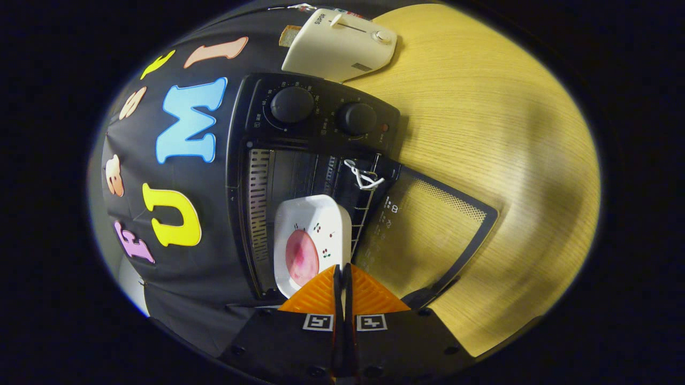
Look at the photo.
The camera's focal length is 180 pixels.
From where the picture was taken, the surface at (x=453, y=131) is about 14 cm away.
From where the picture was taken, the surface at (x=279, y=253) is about 23 cm away.
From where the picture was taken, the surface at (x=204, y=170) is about 48 cm away.
